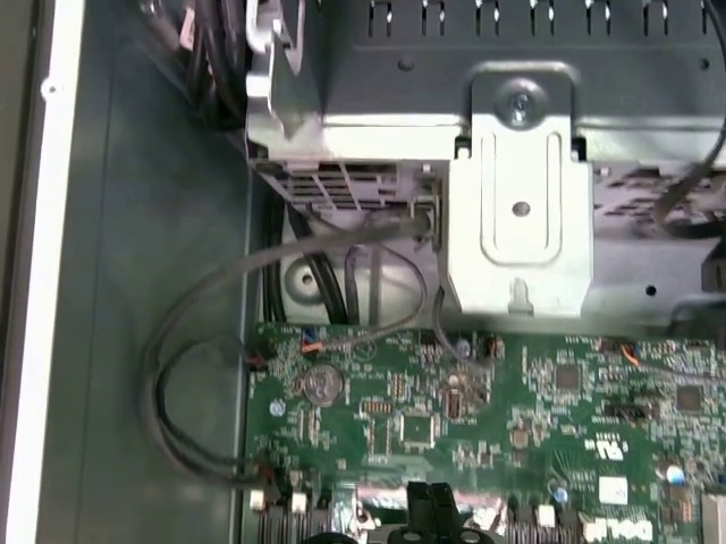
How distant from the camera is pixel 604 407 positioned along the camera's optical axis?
8.68 inches

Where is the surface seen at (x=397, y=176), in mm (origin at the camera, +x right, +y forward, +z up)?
(14, 179, 40)

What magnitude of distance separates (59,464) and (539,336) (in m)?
0.202

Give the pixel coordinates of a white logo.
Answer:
[619, 530]

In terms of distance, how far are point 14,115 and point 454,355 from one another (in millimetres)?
193

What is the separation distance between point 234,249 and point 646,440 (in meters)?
0.222

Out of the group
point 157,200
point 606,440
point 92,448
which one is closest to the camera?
point 92,448

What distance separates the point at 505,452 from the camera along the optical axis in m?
0.223

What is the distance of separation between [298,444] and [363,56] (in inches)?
7.21

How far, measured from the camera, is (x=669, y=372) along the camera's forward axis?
0.220 m

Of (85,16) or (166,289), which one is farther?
(166,289)

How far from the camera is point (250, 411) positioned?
0.235 metres

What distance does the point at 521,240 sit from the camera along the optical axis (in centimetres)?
15.0

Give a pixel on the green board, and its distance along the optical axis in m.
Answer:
[478, 419], 0.226 m

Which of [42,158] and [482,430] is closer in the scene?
[42,158]

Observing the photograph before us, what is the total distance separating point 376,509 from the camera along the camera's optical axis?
226mm

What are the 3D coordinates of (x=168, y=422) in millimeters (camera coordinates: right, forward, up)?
(-63, 146, -47)

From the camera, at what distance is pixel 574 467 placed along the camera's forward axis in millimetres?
220

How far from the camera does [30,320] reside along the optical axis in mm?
91
